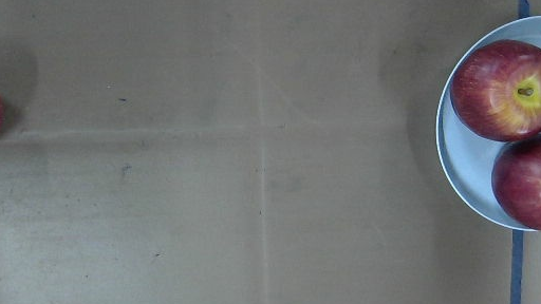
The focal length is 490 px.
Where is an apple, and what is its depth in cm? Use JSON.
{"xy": [507, 88], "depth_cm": 35.9}
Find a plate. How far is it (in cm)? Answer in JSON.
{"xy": [467, 154], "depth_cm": 42.6}
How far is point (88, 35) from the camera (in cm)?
42.1
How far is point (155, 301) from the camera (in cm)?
44.8
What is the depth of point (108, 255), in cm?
44.3
